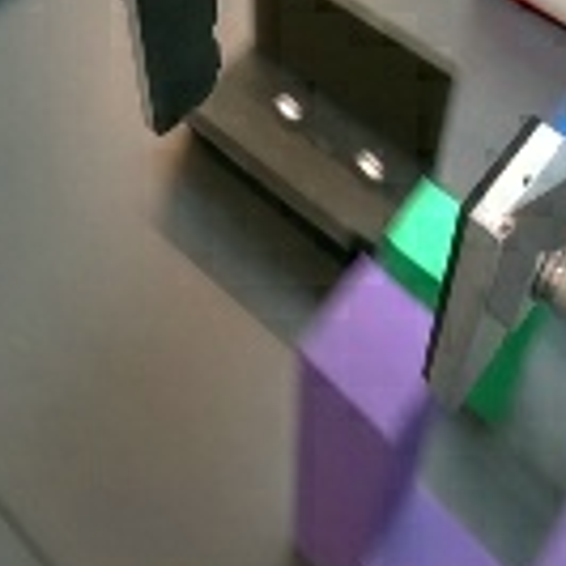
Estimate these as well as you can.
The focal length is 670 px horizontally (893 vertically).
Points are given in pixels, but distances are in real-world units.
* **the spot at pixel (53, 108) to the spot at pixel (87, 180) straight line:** 48 mm
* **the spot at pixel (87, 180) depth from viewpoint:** 340 mm
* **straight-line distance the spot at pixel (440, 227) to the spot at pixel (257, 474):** 104 mm
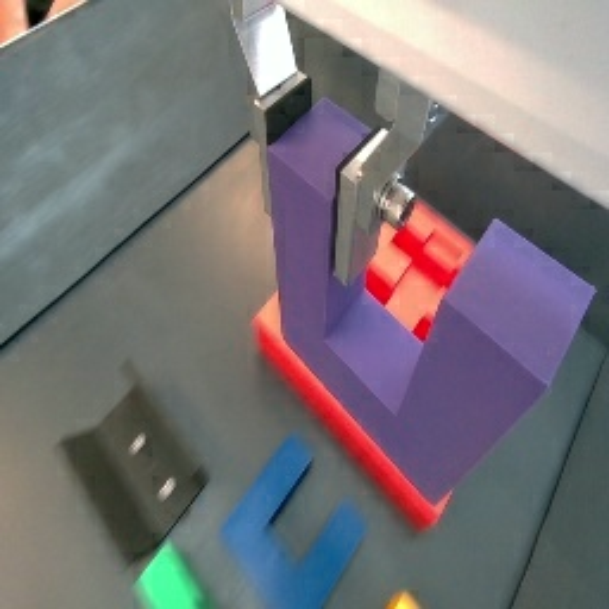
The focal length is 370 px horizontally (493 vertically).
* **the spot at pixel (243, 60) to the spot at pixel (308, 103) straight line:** 29 mm
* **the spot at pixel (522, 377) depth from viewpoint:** 96 mm
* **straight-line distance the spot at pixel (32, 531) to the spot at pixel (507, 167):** 607 mm
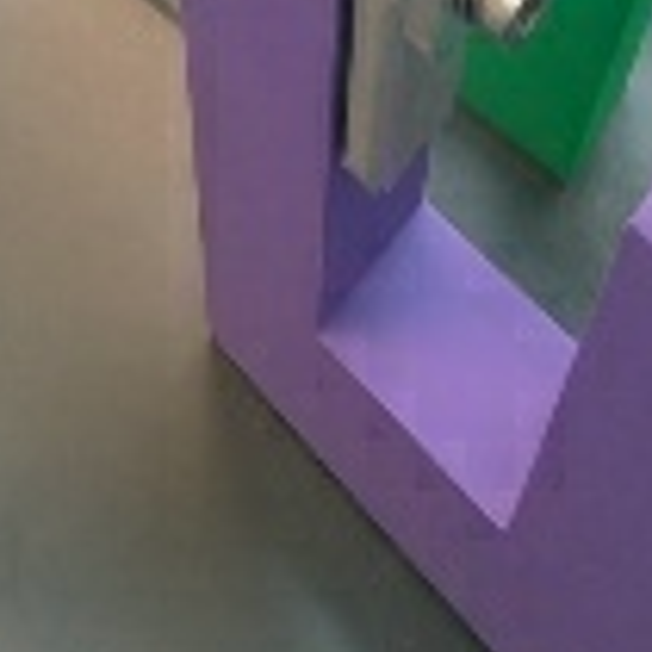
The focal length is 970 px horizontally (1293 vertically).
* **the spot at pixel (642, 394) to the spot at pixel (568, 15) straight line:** 101 mm
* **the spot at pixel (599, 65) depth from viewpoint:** 207 mm
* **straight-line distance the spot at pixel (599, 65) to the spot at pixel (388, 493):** 82 mm
